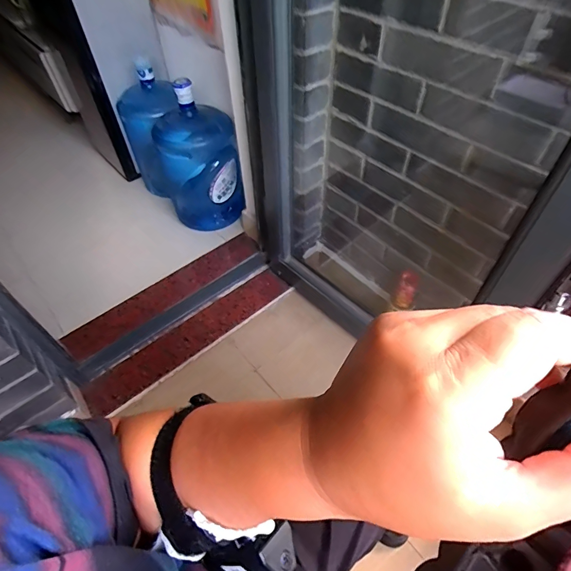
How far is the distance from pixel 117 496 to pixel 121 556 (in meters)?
0.039

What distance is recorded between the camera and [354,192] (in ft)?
3.428

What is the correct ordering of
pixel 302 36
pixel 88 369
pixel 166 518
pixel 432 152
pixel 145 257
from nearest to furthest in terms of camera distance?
pixel 166 518 → pixel 302 36 → pixel 88 369 → pixel 432 152 → pixel 145 257

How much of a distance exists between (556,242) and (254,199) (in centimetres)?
88.2

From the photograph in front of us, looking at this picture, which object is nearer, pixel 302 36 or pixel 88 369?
pixel 302 36

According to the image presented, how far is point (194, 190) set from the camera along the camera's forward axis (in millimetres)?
1322

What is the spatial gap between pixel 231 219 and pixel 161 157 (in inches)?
13.04

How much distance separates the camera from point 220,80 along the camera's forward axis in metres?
1.267

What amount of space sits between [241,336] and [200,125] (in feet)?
2.274

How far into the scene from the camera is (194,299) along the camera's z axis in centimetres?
124.7

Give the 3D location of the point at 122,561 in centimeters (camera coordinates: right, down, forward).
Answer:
(-8.8, 14.8, 20.0)

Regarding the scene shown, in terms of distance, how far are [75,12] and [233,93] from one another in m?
0.614

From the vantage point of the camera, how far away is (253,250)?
4.483 ft

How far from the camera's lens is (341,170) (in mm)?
1025

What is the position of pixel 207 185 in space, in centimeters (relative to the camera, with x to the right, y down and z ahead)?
(-27.0, -34.7, 129.1)

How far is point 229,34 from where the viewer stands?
88.5 centimetres

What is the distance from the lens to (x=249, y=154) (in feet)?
3.539

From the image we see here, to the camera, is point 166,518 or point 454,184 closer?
point 166,518

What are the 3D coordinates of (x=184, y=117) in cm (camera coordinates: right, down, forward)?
(-33.0, -55.1, 121.7)

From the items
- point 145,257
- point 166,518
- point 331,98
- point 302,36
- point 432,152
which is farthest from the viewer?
point 145,257

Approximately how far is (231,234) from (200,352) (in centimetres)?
51.9

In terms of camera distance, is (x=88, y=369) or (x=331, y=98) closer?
(x=331, y=98)

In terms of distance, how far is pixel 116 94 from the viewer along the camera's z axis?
1.444 metres
